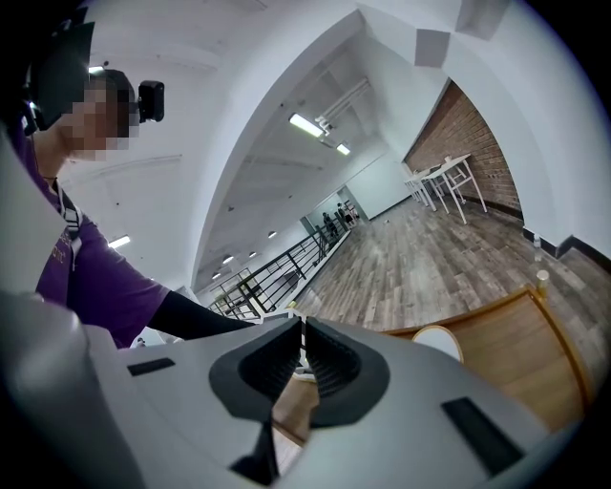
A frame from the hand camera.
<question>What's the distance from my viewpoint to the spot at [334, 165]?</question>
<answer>around 5.08 m</answer>
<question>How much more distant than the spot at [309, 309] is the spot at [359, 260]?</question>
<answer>around 0.61 m</answer>
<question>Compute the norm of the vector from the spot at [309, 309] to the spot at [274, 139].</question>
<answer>around 3.64 m</answer>
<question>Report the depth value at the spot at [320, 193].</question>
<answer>around 5.78 m</answer>
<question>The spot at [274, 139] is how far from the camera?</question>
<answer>around 2.84 m</answer>
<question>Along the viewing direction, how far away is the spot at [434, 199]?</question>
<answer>around 2.74 m</answer>
